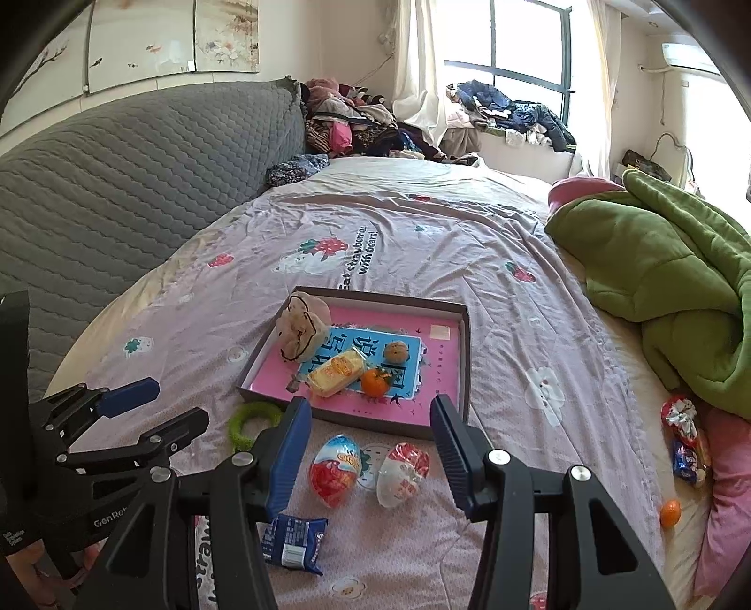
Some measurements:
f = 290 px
width of the wrapped cake: 4.3 centimetres
the shallow box vs the blue packet nearer camera: the blue packet
the bed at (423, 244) depth (from camera): 64.1 centimetres
the walnut distance from viewpoint: 39.3 centimetres
distance the soft pouch at (301, 329) to the wrapped cake at (336, 373): 9.3 centimetres
the wrapped cake size along longest axis: 8.4 centimetres
estimated 3D distance, the bed to the walnut at (395, 352): 34.6 centimetres
